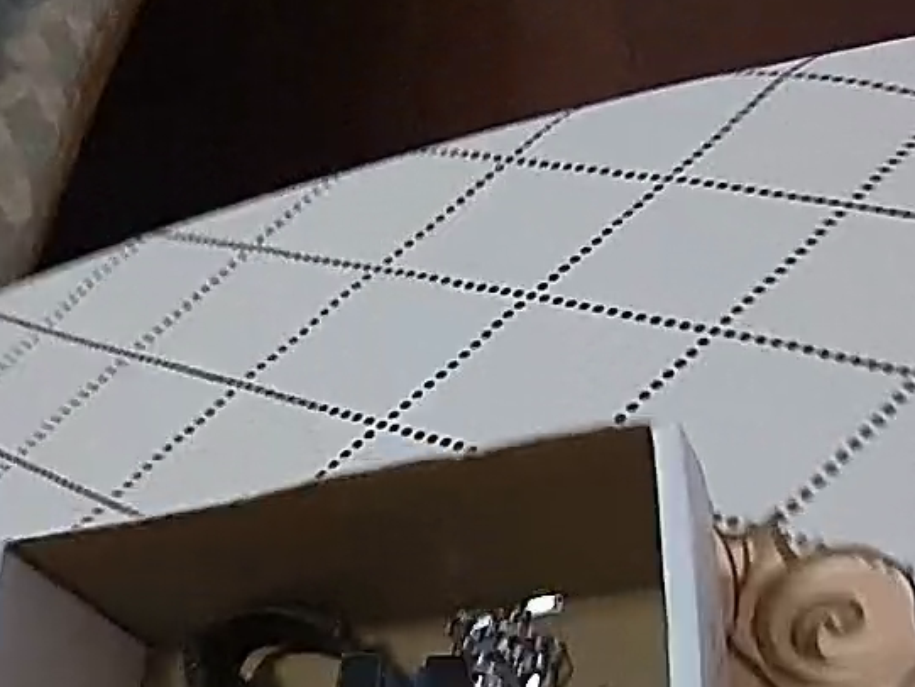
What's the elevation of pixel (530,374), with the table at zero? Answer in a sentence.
It's 0.0 cm up.
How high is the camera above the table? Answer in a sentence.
It's 24.1 cm up.
